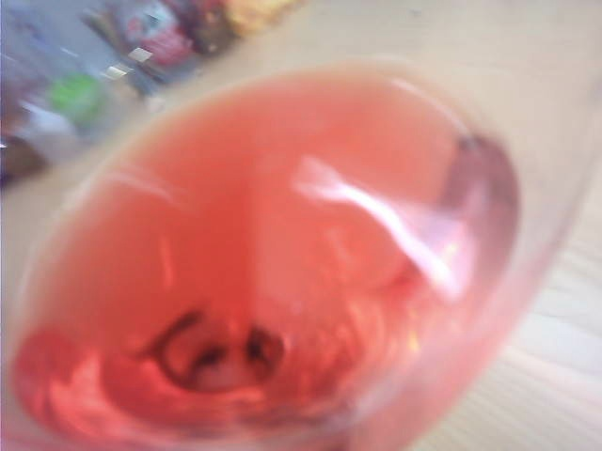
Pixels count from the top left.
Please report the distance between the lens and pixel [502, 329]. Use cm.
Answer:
20.6 cm.
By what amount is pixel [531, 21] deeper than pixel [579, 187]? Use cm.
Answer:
15.8 cm.
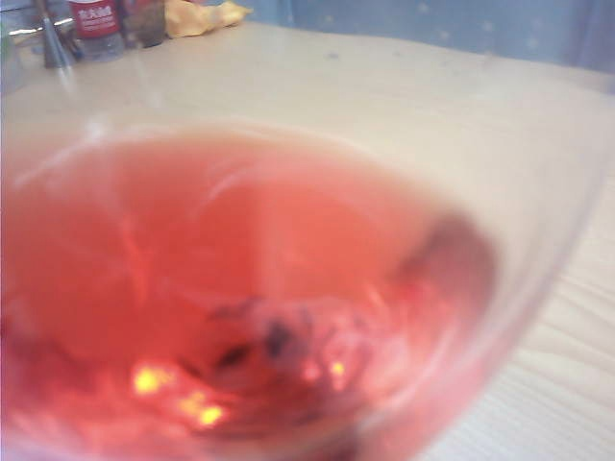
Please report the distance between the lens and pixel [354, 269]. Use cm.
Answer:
25.2 cm.
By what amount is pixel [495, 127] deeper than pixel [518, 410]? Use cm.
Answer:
23.0 cm.
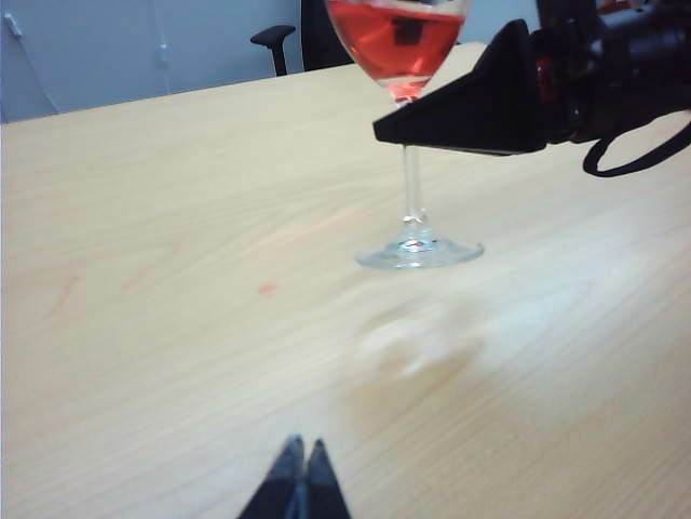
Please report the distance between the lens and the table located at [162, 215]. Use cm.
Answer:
41.1 cm.
